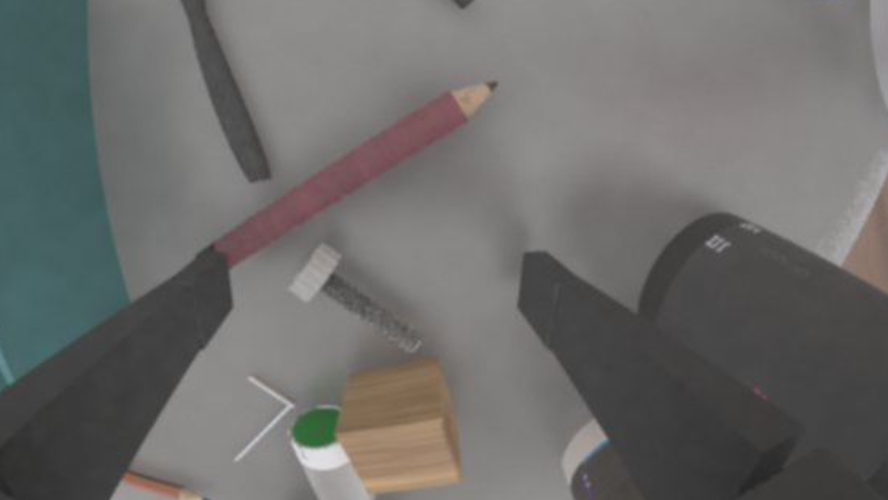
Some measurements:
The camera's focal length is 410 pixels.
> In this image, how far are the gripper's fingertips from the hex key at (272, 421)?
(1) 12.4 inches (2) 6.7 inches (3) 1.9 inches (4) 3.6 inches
(4)
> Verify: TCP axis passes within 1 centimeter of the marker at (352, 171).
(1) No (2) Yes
(1)
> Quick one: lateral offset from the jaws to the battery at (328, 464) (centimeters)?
Left 1.9 centimeters
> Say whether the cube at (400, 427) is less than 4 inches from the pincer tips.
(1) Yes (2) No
(1)
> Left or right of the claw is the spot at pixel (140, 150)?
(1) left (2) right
(1)
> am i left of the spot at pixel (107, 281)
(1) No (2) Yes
(1)
